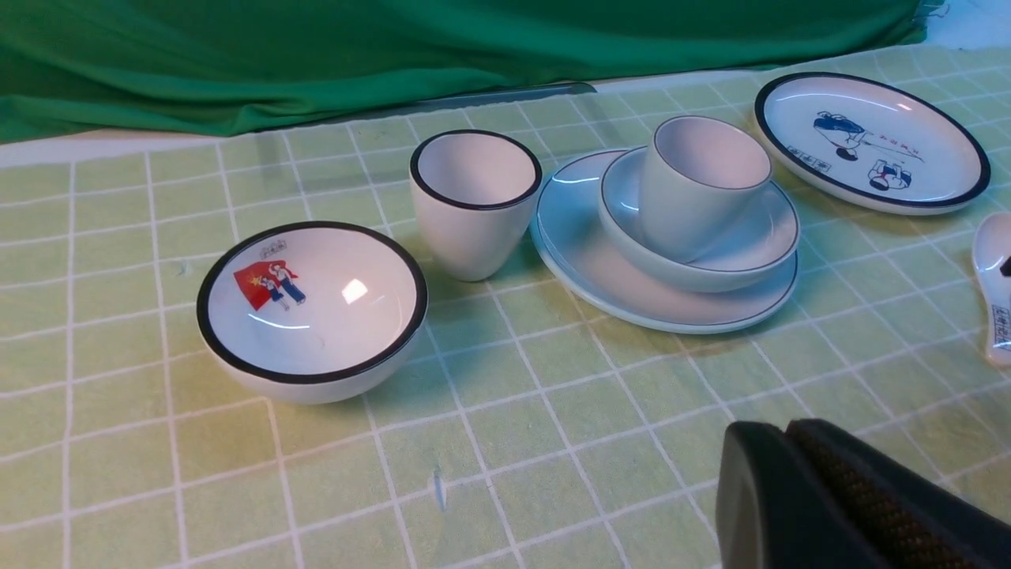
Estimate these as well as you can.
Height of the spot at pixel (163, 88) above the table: 2.5 centimeters
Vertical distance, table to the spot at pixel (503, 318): 0.0 centimeters
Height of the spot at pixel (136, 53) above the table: 4.8 centimeters
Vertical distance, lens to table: 32.2 centimeters
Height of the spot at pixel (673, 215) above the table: 6.1 centimeters
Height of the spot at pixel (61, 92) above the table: 2.4 centimeters
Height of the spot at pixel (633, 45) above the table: 2.8 centimeters
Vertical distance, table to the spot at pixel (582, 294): 1.8 centimeters
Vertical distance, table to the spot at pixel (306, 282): 2.0 centimeters
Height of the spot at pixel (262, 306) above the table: 1.9 centimeters
